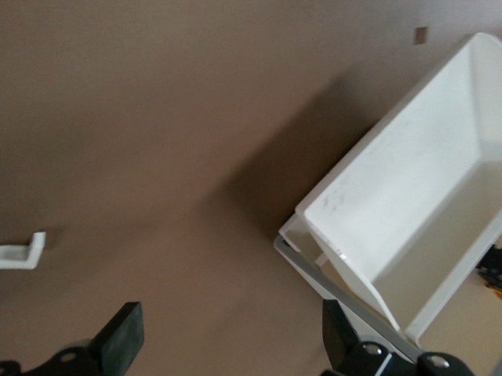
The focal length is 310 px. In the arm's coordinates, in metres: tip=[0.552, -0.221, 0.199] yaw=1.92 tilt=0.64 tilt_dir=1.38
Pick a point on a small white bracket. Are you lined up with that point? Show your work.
Small white bracket: pixel (23, 253)
Where the gripper would land if lowered vertically: (140, 189)
Error right in the image ≈ -0.113 m
Error up in the image ≈ -0.035 m
Image right, in the arm's axes = (cos(yaw), sin(yaw)) = (cos(1.92), sin(1.92)) = (-0.342, 0.940)
Image up, in the arm's axes = (-sin(yaw), cos(yaw)) = (-0.940, -0.342)
Move = error right × image right + error up × image up = -0.113 × (-0.342, 0.940) + (-0.035) × (-0.940, -0.342) = (0.072, -0.094) m
Target = tip + move = (0.552, -0.221) + (0.072, -0.094) = (0.624, -0.315) m
Distance to move = √(0.072² + (-0.094)²) = 0.118 m
Lined up (within 0.02 m)? 0.118 ≥ 0.02, so no
